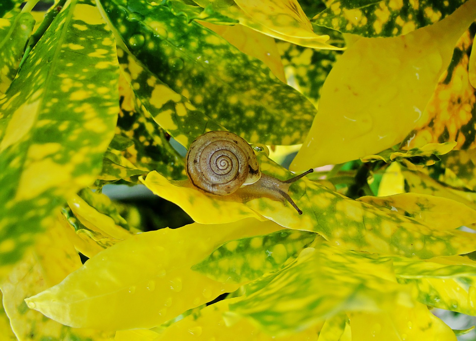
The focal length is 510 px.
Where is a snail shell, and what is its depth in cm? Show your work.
Pixel: (222, 163)
Edge pixels: (185, 157), (259, 167)
Apparent span = sqrt((259 - 185)^2 + (167 - 157)^2) = 75 px
Actual span ≈ 2.1 cm
Depth = focal length * actual span / apparent span = 510 * 2.1 / 75 = 14.3 cm
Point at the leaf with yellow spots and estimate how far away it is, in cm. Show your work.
Pixel: (144, 277)
Edge pixels: (45, 314), (279, 228)
Apparent span = sqrt((279 - 45)^2 + (314 - 228)^2) = 249 px
Actual span ≈ 5.1 cm
Depth = focal length * actual span / apparent span = 510 * 5.1 / 249 = 10.4 cm
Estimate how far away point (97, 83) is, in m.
0.099
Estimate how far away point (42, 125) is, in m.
0.090
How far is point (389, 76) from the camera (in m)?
0.129
